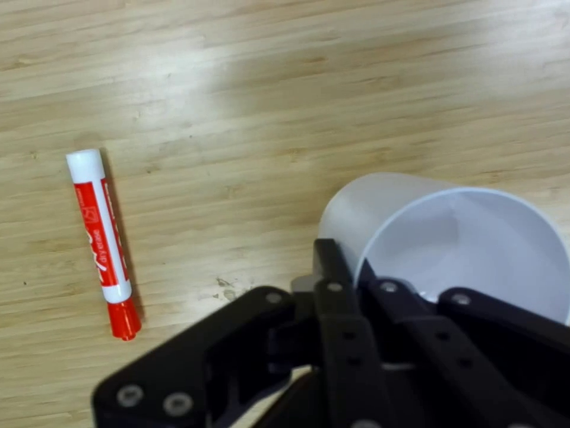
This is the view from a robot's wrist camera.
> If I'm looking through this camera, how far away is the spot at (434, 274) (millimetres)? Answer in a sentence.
Its depth is about 224 millimeters.
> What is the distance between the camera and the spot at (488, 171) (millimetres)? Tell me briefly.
Maybe 268 millimeters.
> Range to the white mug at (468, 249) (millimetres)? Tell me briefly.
About 208 millimeters from the camera.
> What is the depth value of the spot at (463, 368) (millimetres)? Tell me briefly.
Around 89 millimeters.
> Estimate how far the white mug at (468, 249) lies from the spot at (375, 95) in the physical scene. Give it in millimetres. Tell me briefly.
About 101 millimeters.
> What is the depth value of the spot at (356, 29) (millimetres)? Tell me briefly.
About 243 millimeters from the camera.
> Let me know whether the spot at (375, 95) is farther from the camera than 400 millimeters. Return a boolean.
False
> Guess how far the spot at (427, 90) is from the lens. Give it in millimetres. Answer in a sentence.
I'd say 254 millimeters.
